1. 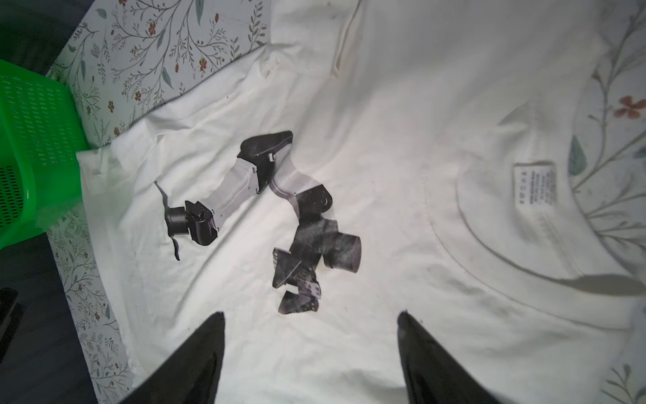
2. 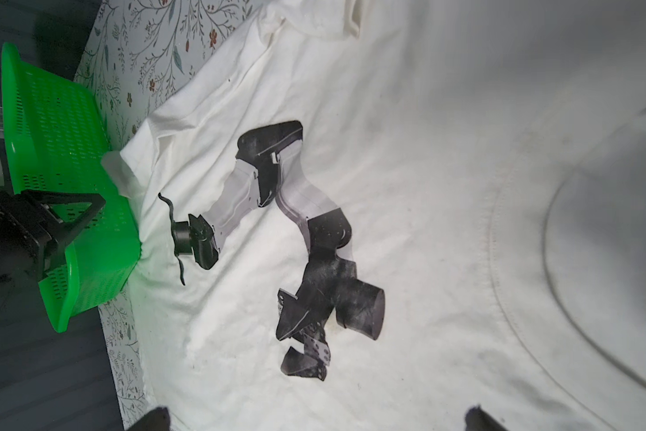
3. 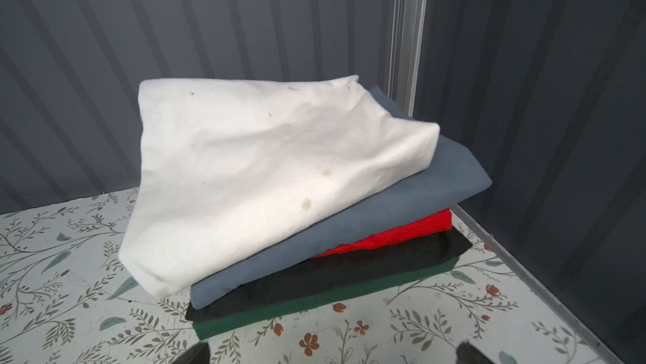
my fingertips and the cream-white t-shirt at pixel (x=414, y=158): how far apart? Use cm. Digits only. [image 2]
14.4
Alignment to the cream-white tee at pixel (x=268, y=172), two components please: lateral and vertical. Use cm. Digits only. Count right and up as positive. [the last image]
-4.8, 3.0
